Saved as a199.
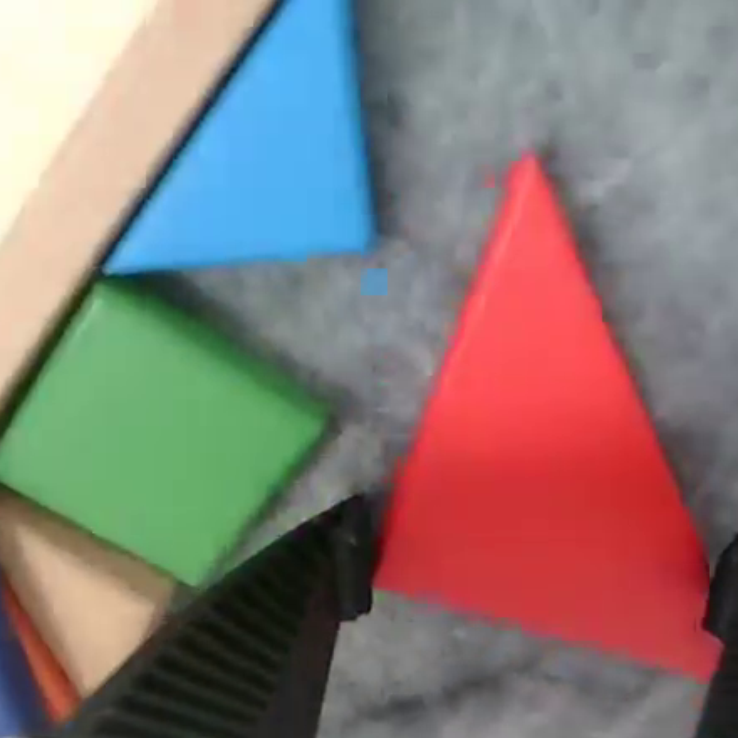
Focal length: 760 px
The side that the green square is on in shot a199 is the left.
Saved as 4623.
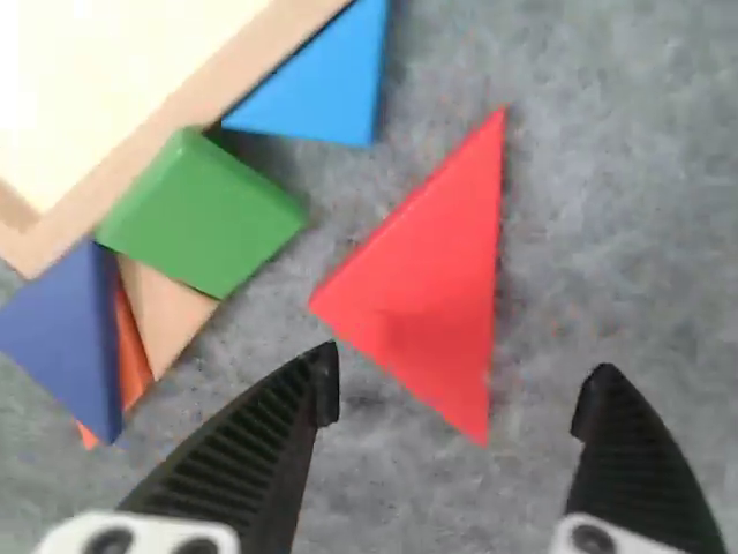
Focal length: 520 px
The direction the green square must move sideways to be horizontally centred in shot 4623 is right.
